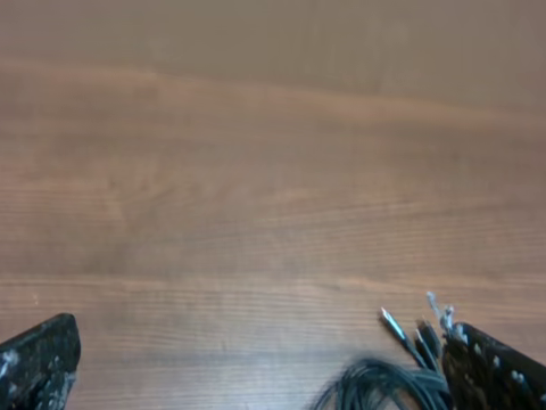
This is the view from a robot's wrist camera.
[request] Length of the straight line joining the point at (379, 59) and the point at (315, 85)?
1) 18.2 cm
2) 11.2 cm
3) 29.6 cm
[reply] 2
[request] Please report the distance between the lens and the point at (137, 145).
1) 45.4 cm
2) 29.8 cm
3) 19.5 cm
4) 12.8 cm
[reply] 1
[request] I'm trying to figure out if the point at (215, 391) or the point at (498, 261) is closer to the camera. Which?
1) the point at (215, 391)
2) the point at (498, 261)
[reply] 1
[request] How far are the point at (215, 391) and the point at (107, 253) from each other?
1) 27.3 cm
2) 16.1 cm
[reply] 2
[request] What's nearer the camera in this picture, the point at (379, 59) or the point at (69, 268)?
1) the point at (379, 59)
2) the point at (69, 268)
[reply] 2
[request] Estimate the distance from the camera to the point at (315, 85).
1) 92.5 cm
2) 63.0 cm
3) 135.8 cm
[reply] 2
